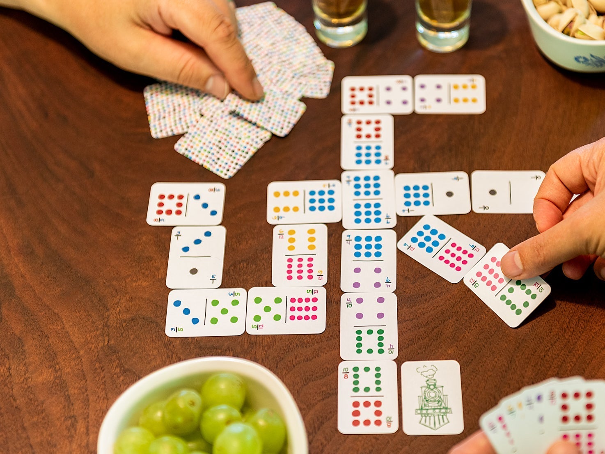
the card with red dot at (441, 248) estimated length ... 0.052 m
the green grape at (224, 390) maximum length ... 0.025 m
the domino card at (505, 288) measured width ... 0.042 m
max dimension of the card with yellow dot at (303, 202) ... 0.053 m
